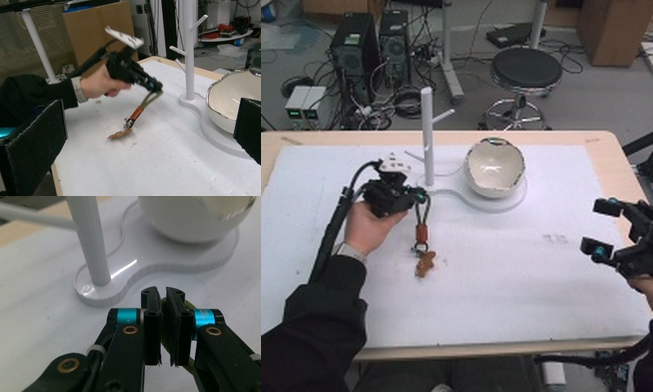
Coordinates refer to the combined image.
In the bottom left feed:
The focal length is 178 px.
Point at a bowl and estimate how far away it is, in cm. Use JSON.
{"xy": [199, 216], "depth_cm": 16.9}
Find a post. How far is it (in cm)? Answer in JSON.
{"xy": [90, 241], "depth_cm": 14.2}
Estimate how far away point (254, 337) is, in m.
0.18
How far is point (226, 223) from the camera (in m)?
0.18
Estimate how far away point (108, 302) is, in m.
0.18
